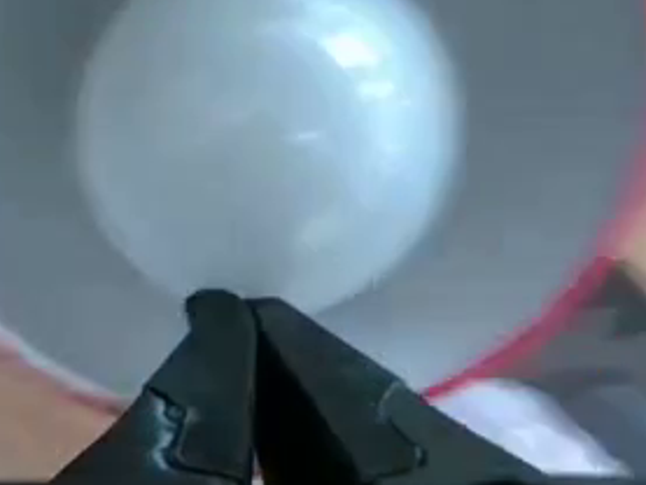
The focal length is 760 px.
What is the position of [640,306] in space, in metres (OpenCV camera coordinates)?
(0.092, 0.018, 0.246)

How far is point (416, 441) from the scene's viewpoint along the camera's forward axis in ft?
0.22

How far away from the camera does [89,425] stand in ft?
0.74

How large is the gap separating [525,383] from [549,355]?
1.1 centimetres

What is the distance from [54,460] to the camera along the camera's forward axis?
0.736 feet

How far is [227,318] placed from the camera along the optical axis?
0.310 feet

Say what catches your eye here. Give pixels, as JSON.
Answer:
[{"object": "globe", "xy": [218, 278]}]

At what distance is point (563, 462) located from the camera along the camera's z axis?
0.785ft

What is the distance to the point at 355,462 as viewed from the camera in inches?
2.53

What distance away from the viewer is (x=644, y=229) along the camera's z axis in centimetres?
25.6

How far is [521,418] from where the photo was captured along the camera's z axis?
0.781 feet

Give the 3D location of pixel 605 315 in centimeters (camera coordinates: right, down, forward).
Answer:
(8.1, 2.1, 24.4)
